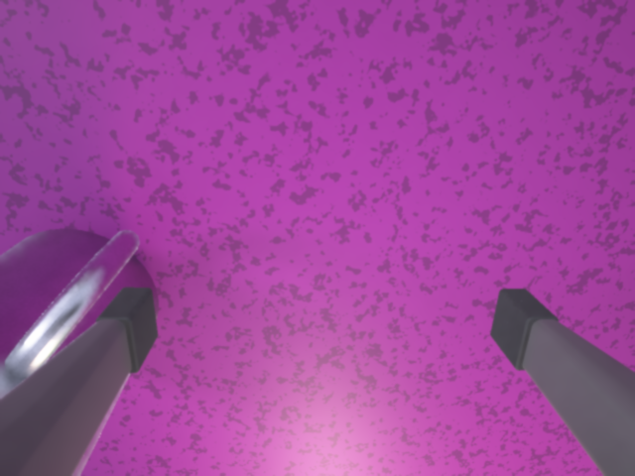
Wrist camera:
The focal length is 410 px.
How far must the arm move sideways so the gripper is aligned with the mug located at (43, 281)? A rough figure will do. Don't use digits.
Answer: Left by eleven centimetres
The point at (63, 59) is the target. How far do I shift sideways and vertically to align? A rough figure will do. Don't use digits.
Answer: Left by eleven centimetres and up by seven centimetres
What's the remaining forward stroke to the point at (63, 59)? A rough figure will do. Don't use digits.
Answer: Nine centimetres
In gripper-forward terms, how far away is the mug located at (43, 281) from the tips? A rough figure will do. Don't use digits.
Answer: Four centimetres
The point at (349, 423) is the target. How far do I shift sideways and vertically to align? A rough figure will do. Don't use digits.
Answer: Right by two centimetres and down by fifteen centimetres
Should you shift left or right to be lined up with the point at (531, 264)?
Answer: Right
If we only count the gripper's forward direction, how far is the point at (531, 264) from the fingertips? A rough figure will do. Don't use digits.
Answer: Ten centimetres
